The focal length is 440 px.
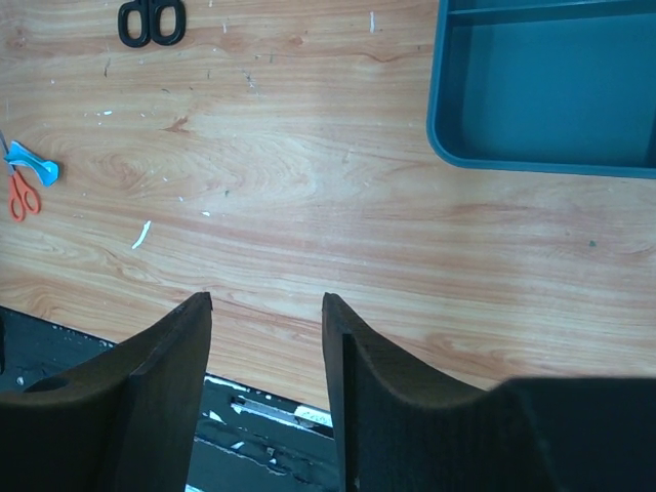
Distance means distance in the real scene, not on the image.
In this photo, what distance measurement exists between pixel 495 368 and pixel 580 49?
0.609 ft

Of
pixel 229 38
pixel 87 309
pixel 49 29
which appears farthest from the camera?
pixel 87 309

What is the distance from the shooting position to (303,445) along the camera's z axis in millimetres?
348

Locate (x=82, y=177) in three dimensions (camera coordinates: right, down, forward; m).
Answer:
(-0.221, -0.062, 0.375)

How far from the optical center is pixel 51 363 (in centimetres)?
44.0

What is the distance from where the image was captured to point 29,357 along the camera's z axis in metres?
0.449

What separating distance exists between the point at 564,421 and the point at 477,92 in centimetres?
25.5

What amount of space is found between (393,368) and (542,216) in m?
0.211

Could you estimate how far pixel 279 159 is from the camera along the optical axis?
12.11 inches

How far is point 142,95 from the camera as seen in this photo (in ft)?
1.101

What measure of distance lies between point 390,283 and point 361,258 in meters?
0.025

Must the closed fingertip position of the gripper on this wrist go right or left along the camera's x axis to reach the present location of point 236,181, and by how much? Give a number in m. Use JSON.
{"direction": "left", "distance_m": 0.047}

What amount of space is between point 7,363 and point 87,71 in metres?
0.344

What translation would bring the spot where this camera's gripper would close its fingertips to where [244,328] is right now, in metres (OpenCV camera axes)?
(-0.045, 0.047, 0.198)

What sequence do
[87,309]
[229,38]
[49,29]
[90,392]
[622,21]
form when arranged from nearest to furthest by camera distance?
1. [90,392]
2. [622,21]
3. [229,38]
4. [49,29]
5. [87,309]

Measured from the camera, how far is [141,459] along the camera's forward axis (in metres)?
0.075

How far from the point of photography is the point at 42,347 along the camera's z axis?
1.443 ft

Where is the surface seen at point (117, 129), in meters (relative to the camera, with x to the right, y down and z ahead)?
(-0.176, -0.098, 0.351)

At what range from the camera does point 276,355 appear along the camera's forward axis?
340 millimetres

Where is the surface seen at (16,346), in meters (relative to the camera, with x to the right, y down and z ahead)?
(-0.345, 0.113, 0.454)

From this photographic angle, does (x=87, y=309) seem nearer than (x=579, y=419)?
No

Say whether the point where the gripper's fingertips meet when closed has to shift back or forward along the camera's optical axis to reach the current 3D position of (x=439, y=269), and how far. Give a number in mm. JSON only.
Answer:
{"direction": "forward", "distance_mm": 138}

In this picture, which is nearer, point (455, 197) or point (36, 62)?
point (455, 197)

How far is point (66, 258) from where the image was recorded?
1.319 feet

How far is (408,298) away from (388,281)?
0.017 metres

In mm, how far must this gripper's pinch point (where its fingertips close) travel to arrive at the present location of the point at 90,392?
86
